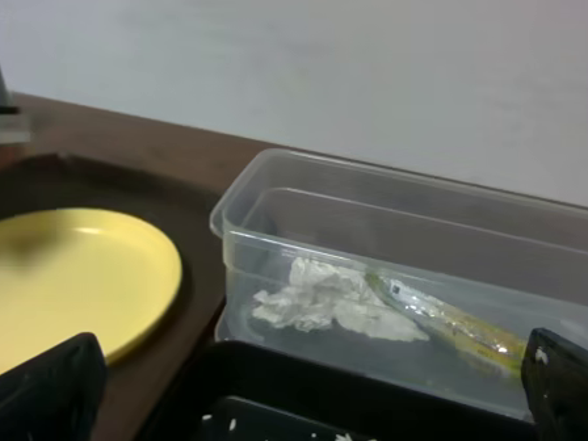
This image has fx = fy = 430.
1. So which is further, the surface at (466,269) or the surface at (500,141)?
surface at (500,141)
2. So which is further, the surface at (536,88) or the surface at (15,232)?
surface at (536,88)
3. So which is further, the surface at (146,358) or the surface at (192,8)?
surface at (192,8)
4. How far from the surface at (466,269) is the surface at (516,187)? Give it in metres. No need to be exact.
0.27
